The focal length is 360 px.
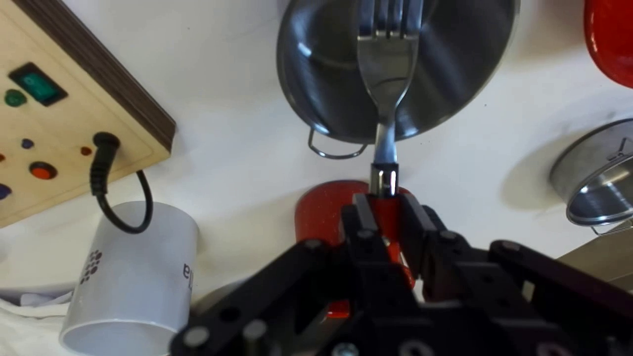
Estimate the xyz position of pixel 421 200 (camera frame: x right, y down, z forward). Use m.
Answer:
(0.096, 0.020, 0.334)

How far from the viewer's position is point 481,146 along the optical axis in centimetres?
29.1

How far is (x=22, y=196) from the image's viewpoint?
236 millimetres

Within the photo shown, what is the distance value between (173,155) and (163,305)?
107mm

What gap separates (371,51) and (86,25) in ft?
0.501

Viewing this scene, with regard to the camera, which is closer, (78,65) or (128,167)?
(78,65)

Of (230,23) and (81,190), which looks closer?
(230,23)

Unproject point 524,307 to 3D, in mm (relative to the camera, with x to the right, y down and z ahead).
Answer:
(50, 31, 88)

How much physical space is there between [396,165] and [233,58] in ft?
0.384

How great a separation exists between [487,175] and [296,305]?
10.40 inches

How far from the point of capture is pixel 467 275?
0.329 ft

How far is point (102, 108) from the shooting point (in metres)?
0.196

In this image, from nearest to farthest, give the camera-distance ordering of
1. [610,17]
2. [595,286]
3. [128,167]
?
[595,286], [610,17], [128,167]

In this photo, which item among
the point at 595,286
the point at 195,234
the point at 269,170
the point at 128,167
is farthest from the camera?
the point at 195,234

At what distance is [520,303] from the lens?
0.090 m

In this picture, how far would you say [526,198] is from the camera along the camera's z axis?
0.351 m

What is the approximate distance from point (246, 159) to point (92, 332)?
0.174 meters

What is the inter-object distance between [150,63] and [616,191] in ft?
1.259

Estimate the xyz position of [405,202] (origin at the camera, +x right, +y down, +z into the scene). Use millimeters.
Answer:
(40, 11, 161)

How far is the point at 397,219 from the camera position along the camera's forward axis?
16.7 centimetres

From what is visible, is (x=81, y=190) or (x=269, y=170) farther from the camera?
(x=269, y=170)

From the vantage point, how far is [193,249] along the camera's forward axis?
308 mm

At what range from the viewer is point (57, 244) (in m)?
0.325
